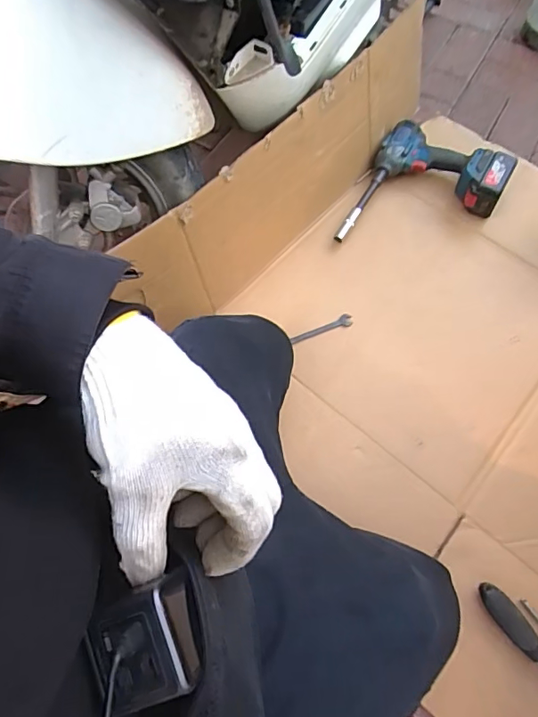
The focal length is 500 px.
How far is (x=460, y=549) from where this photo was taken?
2.306 feet

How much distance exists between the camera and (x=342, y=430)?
30.55 inches

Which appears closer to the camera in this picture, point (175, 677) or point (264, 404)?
point (175, 677)

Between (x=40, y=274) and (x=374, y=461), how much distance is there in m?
0.605

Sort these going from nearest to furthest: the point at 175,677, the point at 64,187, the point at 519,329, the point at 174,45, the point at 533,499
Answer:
the point at 175,677, the point at 174,45, the point at 64,187, the point at 533,499, the point at 519,329

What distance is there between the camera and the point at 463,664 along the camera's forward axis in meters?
0.644

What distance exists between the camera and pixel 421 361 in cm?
82.7

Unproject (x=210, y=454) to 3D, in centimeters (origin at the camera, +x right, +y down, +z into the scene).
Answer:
(-3.2, 5.2, 27.1)

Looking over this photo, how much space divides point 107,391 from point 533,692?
26.97 inches

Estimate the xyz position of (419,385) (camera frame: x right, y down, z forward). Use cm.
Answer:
(24.6, 4.3, 81.0)

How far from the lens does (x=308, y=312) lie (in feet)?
2.804

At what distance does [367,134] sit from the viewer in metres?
0.952

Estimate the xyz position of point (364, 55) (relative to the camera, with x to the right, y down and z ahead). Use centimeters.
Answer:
(16.3, -51.6, 82.8)

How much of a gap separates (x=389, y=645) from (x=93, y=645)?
31.8 cm

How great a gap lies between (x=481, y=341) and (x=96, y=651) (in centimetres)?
75.8

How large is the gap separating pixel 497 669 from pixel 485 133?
99.3 cm

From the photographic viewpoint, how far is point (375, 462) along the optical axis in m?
0.756

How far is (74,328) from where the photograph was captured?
10.02 inches

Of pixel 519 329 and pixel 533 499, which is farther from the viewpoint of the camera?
pixel 519 329

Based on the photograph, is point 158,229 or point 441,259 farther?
point 441,259

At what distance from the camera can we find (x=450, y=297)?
88.1 centimetres

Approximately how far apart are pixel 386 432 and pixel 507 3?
3.981ft

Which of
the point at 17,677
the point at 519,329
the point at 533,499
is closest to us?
the point at 17,677
